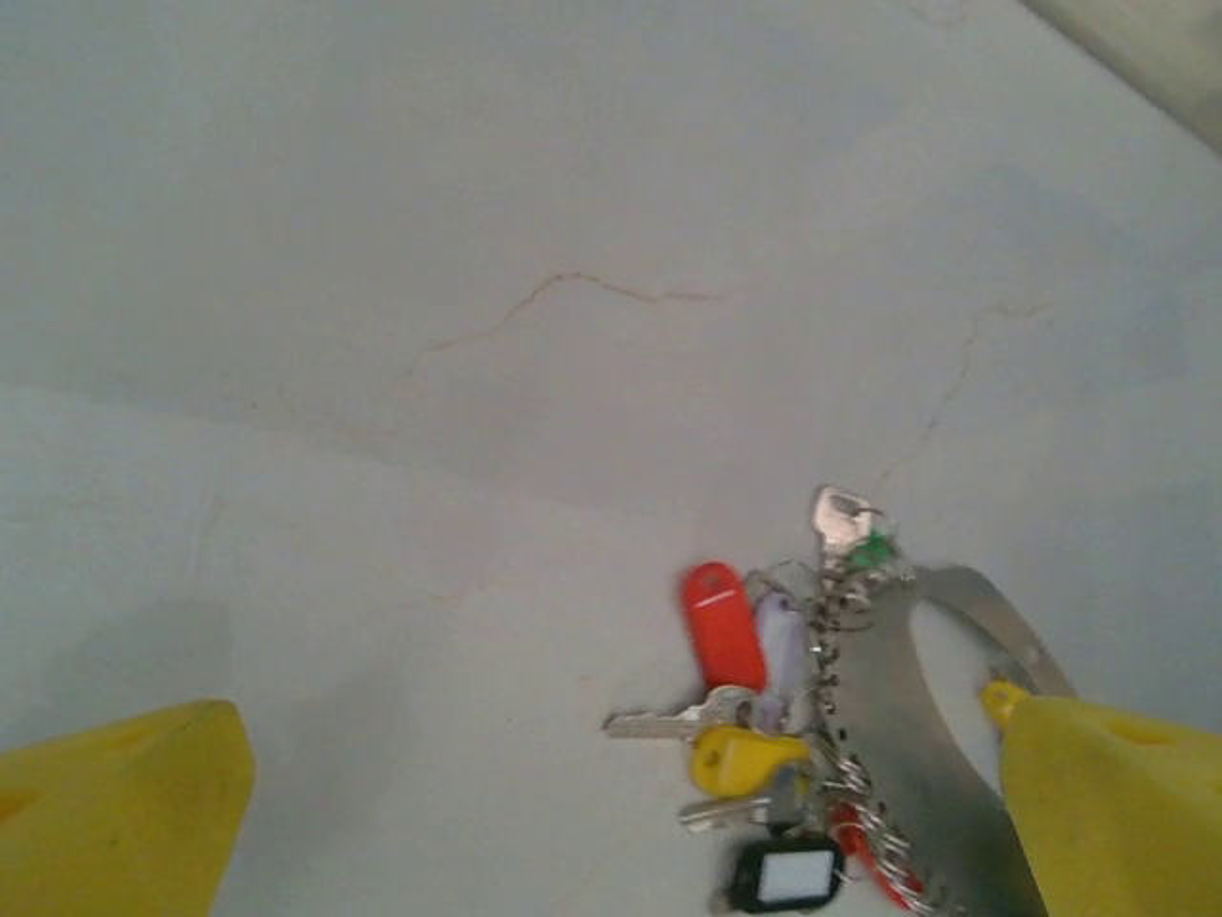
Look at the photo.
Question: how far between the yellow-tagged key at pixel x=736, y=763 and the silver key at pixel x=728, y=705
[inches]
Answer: 0.7 in

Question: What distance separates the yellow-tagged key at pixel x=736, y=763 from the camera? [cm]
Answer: 23.2 cm

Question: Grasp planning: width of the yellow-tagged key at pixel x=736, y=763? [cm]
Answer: 2.1 cm

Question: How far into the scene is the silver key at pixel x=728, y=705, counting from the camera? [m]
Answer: 0.243 m

